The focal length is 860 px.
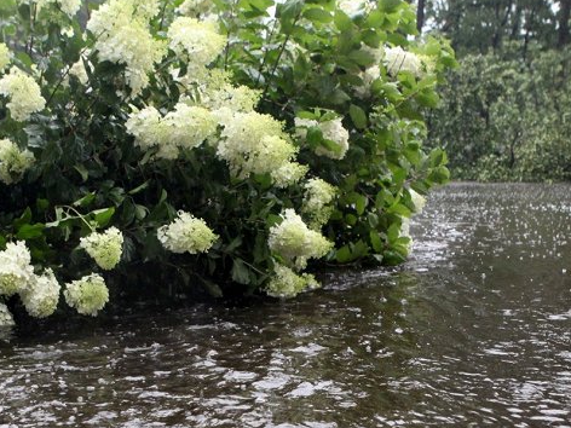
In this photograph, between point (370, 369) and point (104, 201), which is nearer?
point (370, 369)

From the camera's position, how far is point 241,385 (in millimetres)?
3001

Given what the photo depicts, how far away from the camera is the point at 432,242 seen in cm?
799

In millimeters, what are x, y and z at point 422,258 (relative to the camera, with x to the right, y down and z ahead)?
(1090, 358, 6788)

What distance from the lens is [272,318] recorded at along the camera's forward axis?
4.26 metres

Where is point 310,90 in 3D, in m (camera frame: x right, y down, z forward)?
(0.15, -0.75, 5.39)

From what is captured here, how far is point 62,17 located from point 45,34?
0.40 feet

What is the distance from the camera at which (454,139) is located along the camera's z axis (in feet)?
86.2

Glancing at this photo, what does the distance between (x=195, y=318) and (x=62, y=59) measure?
141cm

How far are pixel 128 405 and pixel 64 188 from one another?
169 centimetres

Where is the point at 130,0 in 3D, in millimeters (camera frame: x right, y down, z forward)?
(-730, -991, 4197)

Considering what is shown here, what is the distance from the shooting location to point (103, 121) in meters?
4.34

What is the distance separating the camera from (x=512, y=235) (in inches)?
339

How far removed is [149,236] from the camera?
4284 mm

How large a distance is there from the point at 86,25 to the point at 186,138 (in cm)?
97

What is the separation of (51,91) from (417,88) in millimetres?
2611

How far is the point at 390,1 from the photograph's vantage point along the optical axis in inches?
212

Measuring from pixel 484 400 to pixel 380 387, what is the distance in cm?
37

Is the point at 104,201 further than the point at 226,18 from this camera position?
No

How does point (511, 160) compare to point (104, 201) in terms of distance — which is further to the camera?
point (511, 160)

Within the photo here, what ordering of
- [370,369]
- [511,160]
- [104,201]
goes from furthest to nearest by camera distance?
[511,160] → [104,201] → [370,369]

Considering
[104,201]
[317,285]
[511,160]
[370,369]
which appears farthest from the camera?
[511,160]

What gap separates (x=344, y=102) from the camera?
5318mm
